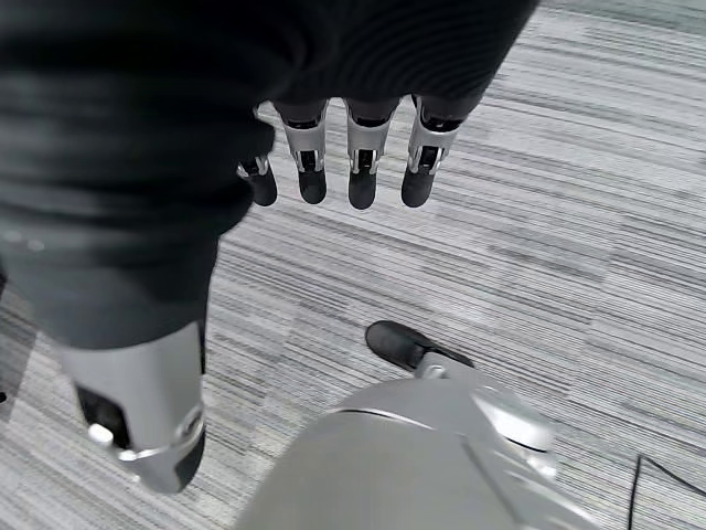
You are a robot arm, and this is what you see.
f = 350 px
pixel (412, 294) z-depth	585 mm
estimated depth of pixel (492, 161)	576 mm
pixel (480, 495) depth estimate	139 mm
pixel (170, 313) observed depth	63 mm
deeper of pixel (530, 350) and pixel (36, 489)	Pixel (36, 489)
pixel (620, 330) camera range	512 mm
